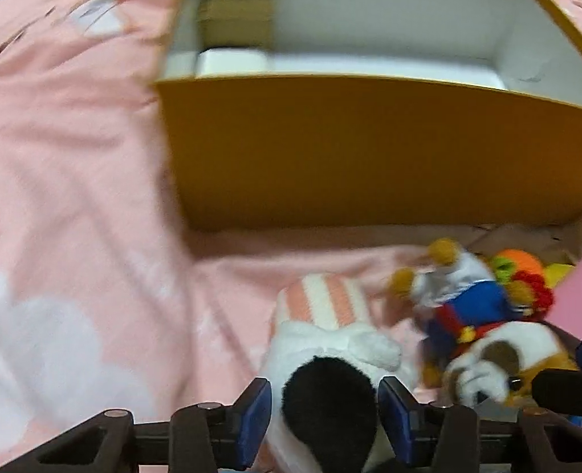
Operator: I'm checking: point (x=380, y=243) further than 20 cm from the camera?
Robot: yes
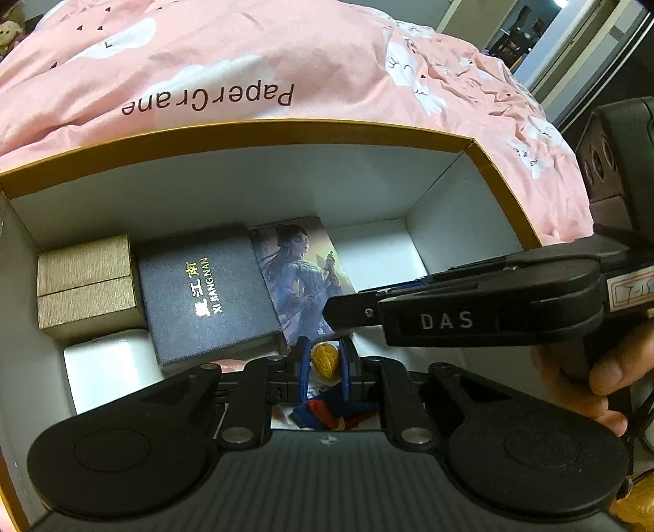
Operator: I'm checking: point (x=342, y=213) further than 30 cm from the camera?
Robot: no
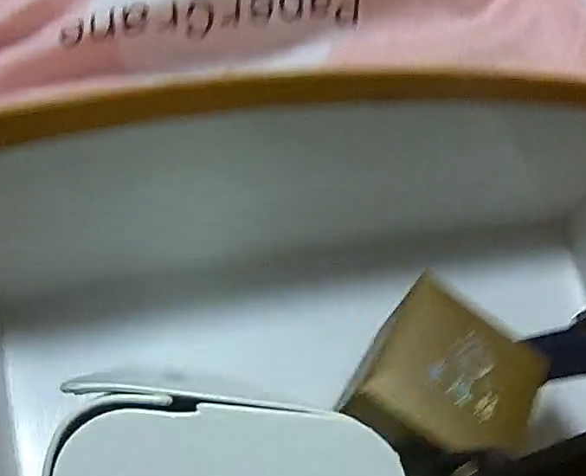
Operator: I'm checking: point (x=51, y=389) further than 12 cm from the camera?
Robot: yes
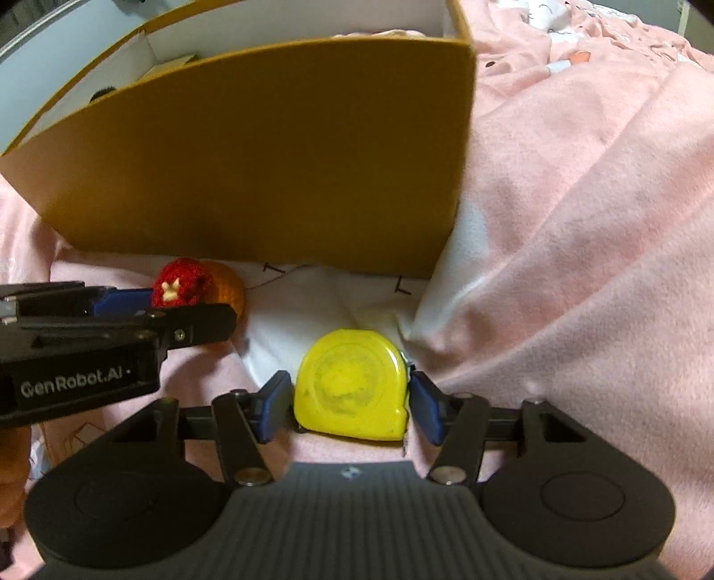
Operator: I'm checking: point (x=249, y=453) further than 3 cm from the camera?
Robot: yes
